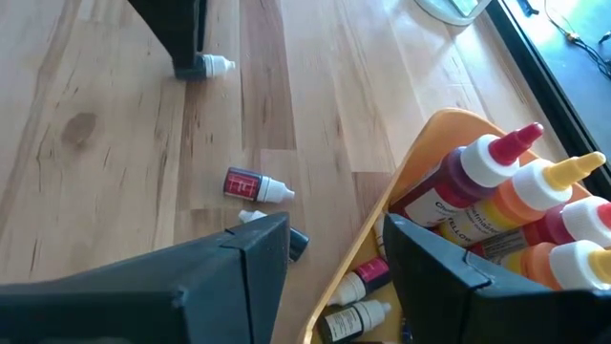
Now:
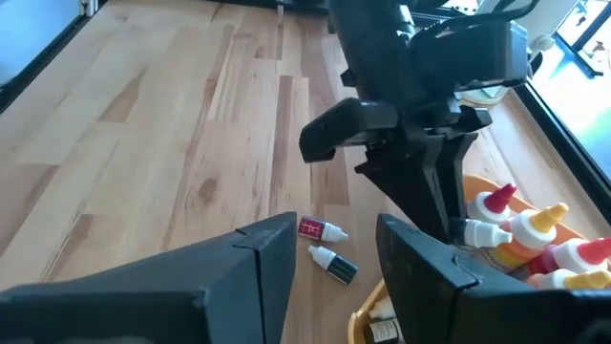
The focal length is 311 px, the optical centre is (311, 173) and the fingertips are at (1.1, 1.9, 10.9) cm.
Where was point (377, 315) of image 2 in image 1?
[335, 301]
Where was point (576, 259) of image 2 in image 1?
[596, 223]
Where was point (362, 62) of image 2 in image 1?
out of view
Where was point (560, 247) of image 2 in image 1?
[572, 207]
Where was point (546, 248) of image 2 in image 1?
[554, 209]
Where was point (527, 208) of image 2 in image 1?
[534, 158]
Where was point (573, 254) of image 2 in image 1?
[592, 218]
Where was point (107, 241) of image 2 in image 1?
out of view
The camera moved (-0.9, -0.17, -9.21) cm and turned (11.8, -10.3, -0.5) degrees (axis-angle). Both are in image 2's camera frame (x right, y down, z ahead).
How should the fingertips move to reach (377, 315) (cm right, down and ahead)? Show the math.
Match in image 1: (335, 301)
Lens distortion: small
With the camera's turn undone = (335, 301) rotated by (-11.8, 10.3, 0.5) degrees = (398, 391)
Shift in y = 391 - 315 = 76 px
Pixels from centre = 391 - 173 = 218 px
Depth = (focal length × move down - pixels from centre × move ahead) / shift = (311 × (-0.17) - 218 × (-9.21)) / 76 = (-52.87 - (-2007.78)) / 76 = 1954.91 / 76 = 25.7 cm
Right of the camera ≈ 5.6 cm
Down from the camera ≈ 11.9 cm
Offset = (right, down, depth) - fingertips = (5.6, 11.9, 25.7) - (1.1, 1.9, 10.9) = (4.5, 10.0, 14.8) cm
If I closed now, would that point be between the fingertips? no
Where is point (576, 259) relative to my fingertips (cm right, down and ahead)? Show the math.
Match in image 1: (596, 223)
Lens distortion: small
With the camera's turn undone = (596, 223) rotated by (-11.8, 10.3, 0.5) degrees = (747, 316)
Shift in x = 747 - 576 = 171 px
Pixels from centre = 747 - 311 = 436 px
Depth = (focal length × move right - pixels from centre × move ahead) / shift = (311 × (-0.9) - 436 × (-9.21)) / 171 = (-279.9 - (-4015.56)) / 171 = 3735.66 / 171 = 21.8 cm
Right of the camera ≈ 18.8 cm
Down from the camera ≈ 6.1 cm
Offset = (right, down, depth) - fingertips = (18.8, 6.1, 21.8) - (1.1, 1.9, 10.9) = (17.7, 4.2, 10.9) cm
If I closed now, would that point be between the fingertips? no
